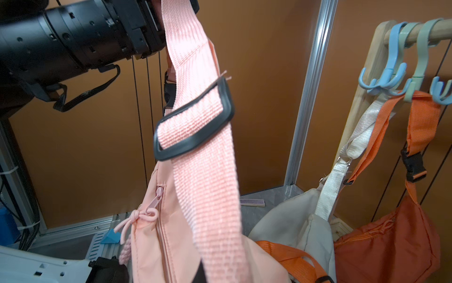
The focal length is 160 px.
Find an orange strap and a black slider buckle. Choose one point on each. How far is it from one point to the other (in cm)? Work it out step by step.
Orange strap: pixel (288, 255), depth ~ 32.5 cm
Black slider buckle: pixel (196, 142), depth ~ 6.9 cm
Offset in the image plane ~ 26.9 cm
Depth offset = 32.5 - 6.9 = 25.6 cm
Straight-line distance = sqrt(offset in the image plane**2 + depth offset**2) = sqrt(26.9**2 + 25.6**2) = 37.1 cm
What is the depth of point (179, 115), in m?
0.08
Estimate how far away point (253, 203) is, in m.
0.66
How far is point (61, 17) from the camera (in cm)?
14.4
